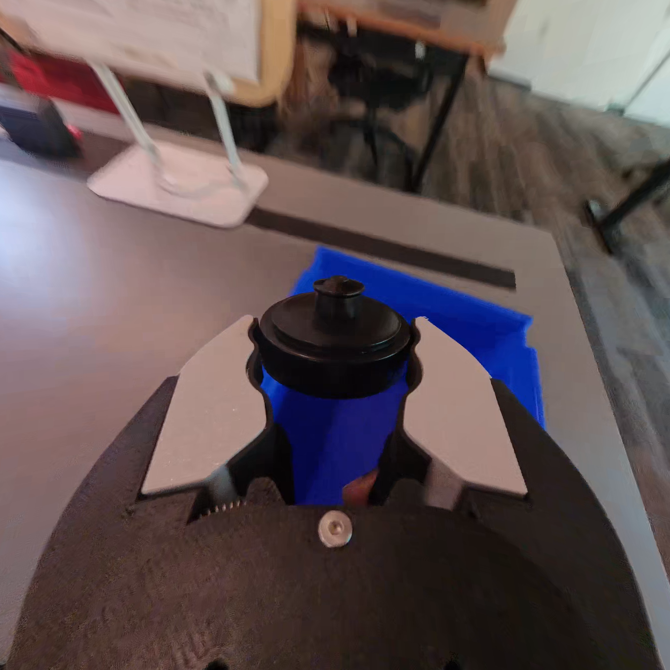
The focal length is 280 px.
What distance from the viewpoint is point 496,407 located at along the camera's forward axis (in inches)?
3.15

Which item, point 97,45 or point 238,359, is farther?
point 97,45

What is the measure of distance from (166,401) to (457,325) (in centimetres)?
27.7

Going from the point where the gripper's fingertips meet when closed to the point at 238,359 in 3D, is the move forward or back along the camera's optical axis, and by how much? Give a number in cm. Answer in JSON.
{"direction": "back", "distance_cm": 4.8}

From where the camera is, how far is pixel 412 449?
69 millimetres

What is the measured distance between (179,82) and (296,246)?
8.43 inches

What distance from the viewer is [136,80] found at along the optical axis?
207.8cm

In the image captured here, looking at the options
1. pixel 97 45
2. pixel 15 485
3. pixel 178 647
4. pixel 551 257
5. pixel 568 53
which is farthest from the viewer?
pixel 568 53

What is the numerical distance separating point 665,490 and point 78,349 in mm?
1713

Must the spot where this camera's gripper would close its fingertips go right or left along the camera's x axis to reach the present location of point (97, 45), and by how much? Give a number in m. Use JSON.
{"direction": "left", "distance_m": 0.251}

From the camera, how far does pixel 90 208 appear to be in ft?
1.294

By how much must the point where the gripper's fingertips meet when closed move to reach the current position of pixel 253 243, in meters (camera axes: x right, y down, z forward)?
(-0.116, -0.123, 0.259)

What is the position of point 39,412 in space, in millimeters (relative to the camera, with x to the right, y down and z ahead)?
(-266, 70, 253)

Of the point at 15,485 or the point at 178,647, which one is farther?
the point at 15,485

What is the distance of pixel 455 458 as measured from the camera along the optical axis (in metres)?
0.066

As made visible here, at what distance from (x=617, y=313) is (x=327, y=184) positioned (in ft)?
5.832

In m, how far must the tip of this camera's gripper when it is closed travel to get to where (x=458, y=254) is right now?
0.390

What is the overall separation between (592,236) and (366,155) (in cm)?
157.8

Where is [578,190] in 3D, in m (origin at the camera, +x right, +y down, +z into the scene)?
(1.850, -1.095, 2.133)

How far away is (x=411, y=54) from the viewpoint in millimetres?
1163

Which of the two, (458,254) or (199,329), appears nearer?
(199,329)

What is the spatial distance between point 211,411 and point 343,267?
220 mm

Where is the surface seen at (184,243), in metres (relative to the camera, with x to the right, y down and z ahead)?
(-0.206, -0.126, 0.385)

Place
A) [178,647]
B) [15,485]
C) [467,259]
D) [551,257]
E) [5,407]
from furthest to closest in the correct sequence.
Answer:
[551,257] → [467,259] → [5,407] → [15,485] → [178,647]

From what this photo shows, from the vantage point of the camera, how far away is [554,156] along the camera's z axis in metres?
2.413

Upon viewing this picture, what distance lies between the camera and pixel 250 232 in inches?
16.33

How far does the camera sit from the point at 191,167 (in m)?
0.465
